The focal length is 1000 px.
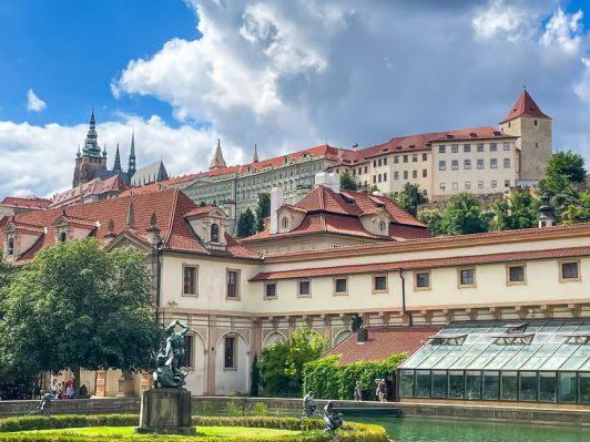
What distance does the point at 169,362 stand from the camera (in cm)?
2834

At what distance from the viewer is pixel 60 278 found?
1892 inches

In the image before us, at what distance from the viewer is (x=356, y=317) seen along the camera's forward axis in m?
53.5

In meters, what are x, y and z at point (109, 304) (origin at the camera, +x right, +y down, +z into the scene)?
(-9.01, 4.03, 48.43)

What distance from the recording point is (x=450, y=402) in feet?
144

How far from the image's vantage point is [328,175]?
262 feet

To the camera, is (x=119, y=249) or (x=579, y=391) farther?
(x=119, y=249)

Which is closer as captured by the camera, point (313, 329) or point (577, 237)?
point (577, 237)

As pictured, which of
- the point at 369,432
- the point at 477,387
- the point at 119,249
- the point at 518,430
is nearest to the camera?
the point at 369,432

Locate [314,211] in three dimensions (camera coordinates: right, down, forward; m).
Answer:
(1.42, -0.73, 72.87)

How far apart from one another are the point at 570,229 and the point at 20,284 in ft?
87.2

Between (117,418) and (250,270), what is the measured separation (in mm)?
26236

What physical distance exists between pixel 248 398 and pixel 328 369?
4.28 metres

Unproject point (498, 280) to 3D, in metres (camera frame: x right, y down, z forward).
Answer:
(9.80, 2.89, 48.07)

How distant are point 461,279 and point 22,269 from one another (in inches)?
922

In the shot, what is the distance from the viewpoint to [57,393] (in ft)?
165

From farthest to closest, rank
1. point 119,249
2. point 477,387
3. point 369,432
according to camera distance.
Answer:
point 119,249 > point 477,387 > point 369,432

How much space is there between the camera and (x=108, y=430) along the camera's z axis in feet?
98.5

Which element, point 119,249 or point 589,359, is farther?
point 119,249

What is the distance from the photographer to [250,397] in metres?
52.8

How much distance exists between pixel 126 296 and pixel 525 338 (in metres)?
18.9

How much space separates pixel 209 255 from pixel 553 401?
2295 centimetres

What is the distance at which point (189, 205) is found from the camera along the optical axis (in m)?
61.2
